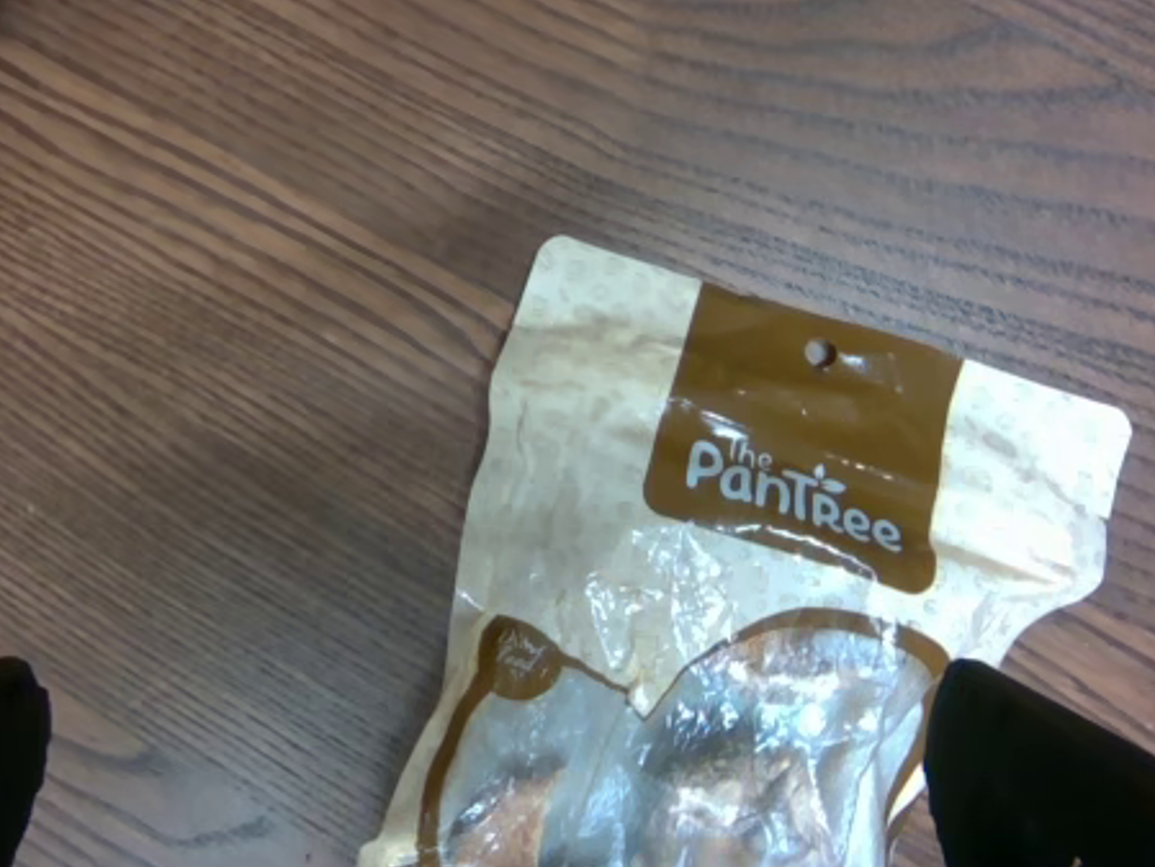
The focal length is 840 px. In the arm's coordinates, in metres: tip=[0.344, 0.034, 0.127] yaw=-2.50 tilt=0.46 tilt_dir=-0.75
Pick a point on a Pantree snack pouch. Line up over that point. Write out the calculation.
Pantree snack pouch: pixel (788, 513)
Going straight down, the gripper lands at: (510, 544)
Error right in the picture ≈ 0.066 m
Error up in the picture ≈ 0.012 m
Picture right, in the arm's axes = (cos(yaw), sin(yaw)) = (cos(-2.50), sin(-2.50)) = (-0.801, -0.598)
Picture up, in the arm's axes = (-sin(yaw), cos(yaw)) = (0.598, -0.801)
Move = error right · picture right + error up · picture up = 0.066 · (-0.801, -0.598) + 0.012 · (0.598, -0.801) = (-0.046, -0.049) m
Target = tip + move = (0.344, 0.034) + (-0.046, -0.049) = (0.298, -0.015) m
Length of the move = √((-0.046)² + (-0.049)²) = 0.067 m
Already lined up (within 0.02 m)? 0.067 ≥ 0.02, so no
